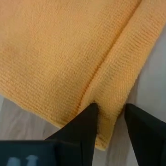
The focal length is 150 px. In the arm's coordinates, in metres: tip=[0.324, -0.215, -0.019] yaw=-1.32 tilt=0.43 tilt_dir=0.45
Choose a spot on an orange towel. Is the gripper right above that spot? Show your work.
Orange towel: at (110, 99)
Spot straight below the gripper: (110, 110)
Error right in the image ≈ 0.000 m
Error up in the image ≈ 0.008 m
Image right, in the arm's axes = (cos(yaw), sin(yaw)) = (cos(-1.32), sin(-1.32)) = (0.248, -0.969)
Image up, in the arm's axes = (-sin(yaw), cos(yaw)) = (0.969, 0.248)
Move = error right * image right + error up * image up = 0.000 * (0.248, -0.969) + 0.008 * (0.969, 0.248) = (0.008, 0.002) m
Goal = tip + move = (0.324, -0.215) + (0.008, 0.002) = (0.332, -0.213) m
Distance to move = sqrt(0.008^2 + 0.002^2) = 0.008 m
Lined up (within 0.02 m)? 0.008 < 0.02, so yes
